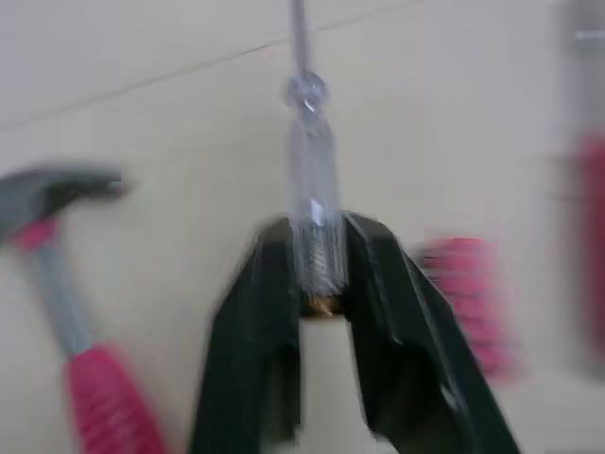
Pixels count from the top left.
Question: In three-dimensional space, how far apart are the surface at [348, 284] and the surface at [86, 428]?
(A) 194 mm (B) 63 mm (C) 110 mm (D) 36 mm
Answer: C

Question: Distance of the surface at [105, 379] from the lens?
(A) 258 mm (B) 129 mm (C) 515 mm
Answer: B

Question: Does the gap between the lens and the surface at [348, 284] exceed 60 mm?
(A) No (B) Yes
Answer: B

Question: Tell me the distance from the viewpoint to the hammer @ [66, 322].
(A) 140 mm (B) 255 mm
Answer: A

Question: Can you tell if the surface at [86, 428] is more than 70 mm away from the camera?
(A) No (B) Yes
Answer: B

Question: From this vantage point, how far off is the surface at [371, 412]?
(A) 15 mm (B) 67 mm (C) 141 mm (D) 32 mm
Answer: B

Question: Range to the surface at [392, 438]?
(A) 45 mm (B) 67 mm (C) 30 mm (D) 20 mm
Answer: B

